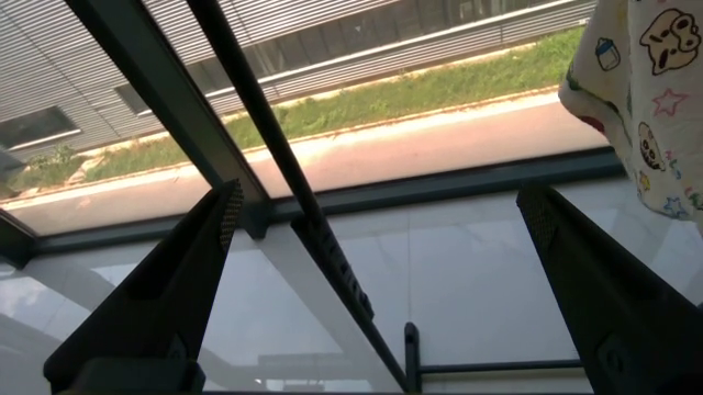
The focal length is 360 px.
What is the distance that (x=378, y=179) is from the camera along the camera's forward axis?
4.402ft

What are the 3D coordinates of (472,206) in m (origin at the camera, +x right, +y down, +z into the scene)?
(0.414, 0.027, 1.200)

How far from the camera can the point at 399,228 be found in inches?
48.62

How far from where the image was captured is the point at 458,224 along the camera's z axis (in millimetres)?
1178

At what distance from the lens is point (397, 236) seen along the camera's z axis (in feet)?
4.01

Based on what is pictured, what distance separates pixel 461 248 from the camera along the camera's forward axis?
112.8 centimetres

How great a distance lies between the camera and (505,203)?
46.11 inches

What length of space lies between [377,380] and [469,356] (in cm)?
26.1

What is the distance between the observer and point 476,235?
1140 millimetres

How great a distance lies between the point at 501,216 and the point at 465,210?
115mm

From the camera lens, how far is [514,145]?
122.3cm

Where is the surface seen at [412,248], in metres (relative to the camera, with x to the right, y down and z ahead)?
(0.208, 0.164, 1.179)

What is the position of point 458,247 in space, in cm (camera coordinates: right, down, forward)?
(34.6, 15.4, 113.4)

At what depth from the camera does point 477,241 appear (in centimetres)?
112.7

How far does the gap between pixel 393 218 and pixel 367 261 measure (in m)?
0.18
